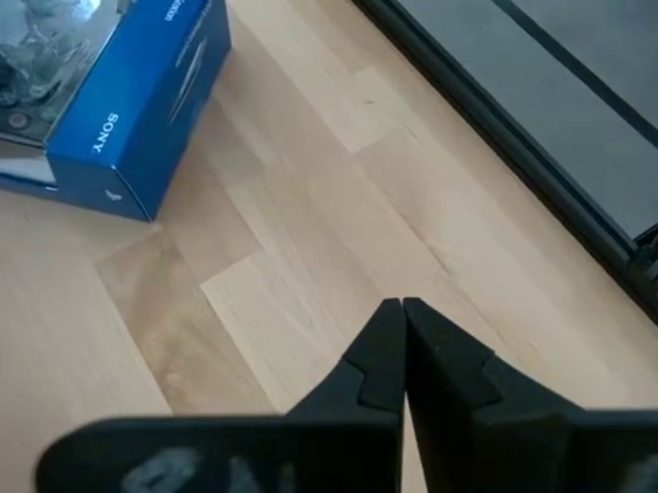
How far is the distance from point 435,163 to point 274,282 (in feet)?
0.499

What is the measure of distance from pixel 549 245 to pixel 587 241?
0.029m

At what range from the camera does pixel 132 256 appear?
295mm

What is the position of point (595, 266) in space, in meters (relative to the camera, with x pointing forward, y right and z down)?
(0.306, 0.192, 0.014)

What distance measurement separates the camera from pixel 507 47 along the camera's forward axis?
1.425m

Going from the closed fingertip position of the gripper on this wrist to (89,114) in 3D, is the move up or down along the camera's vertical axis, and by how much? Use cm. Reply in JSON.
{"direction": "up", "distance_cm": 9.3}

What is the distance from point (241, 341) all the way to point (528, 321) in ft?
0.607

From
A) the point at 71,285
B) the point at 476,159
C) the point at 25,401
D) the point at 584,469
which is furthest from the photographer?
the point at 476,159

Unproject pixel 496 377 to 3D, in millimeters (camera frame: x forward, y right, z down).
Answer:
(65, 25, 20)

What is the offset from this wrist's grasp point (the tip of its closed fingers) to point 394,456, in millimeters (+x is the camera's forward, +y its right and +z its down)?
(-73, -14, -2)

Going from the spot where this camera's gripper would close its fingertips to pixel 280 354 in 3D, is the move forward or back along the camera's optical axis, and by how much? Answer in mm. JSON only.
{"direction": "forward", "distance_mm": 164}

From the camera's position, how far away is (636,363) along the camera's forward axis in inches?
10.92

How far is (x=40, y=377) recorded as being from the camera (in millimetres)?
262

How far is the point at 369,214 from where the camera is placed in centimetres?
31.6

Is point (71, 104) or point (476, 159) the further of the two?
point (476, 159)

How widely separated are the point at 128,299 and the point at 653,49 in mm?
1929

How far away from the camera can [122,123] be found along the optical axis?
0.259 metres

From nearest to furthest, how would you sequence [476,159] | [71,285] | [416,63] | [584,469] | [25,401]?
1. [584,469]
2. [25,401]
3. [71,285]
4. [476,159]
5. [416,63]

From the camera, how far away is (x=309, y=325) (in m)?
0.281

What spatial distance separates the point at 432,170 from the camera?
33.5 cm

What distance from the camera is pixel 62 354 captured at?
0.268 metres

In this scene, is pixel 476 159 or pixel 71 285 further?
pixel 476 159

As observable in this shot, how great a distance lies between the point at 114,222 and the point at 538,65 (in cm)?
148.7

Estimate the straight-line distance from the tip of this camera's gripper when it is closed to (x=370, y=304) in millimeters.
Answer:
181

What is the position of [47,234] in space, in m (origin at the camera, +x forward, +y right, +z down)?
(0.299, -0.180, -0.007)

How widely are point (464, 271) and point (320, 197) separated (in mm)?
113

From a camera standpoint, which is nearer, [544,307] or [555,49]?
[544,307]
